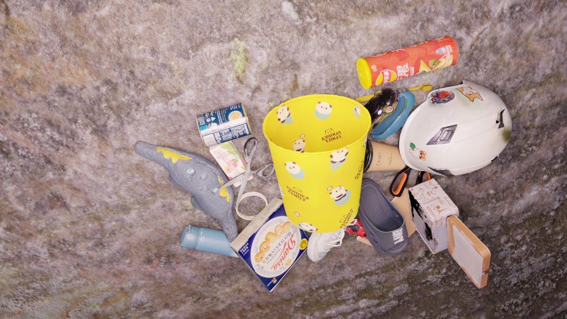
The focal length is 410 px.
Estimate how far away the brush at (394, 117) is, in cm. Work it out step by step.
Edges: (411, 92), (376, 139)
Actual size parallel to the image plane ≈ 14.1 cm
Size in the image = √((411 − 376)² + (139 − 92)²) = 59 px
Depth = focal length × actual size ÷ size in the image = 410 × 14.1 ÷ 59 = 98.0 cm
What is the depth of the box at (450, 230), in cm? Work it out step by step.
Edges: (411, 187), (485, 284)
Actual size parallel to the image plane ≈ 31.8 cm
Size in the image = √((485 − 411)² + (284 − 187)²) = 122 px
Depth = focal length × actual size ÷ size in the image = 410 × 31.8 ÷ 122 = 106.9 cm
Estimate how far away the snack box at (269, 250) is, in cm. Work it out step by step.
Edges: (282, 202), (233, 251)
Actual size parallel to the image plane ≈ 18.5 cm
Size in the image = √((282 − 233)² + (251 − 202)²) = 69 px
Depth = focal length × actual size ÷ size in the image = 410 × 18.5 ÷ 69 = 109.9 cm
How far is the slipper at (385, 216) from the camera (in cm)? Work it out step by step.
Edges: (362, 178), (400, 252)
Actual size parallel to the image plane ≈ 22.8 cm
Size in the image = √((400 − 362)² + (252 − 178)²) = 83 px
Depth = focal length × actual size ÷ size in the image = 410 × 22.8 ÷ 83 = 112.6 cm
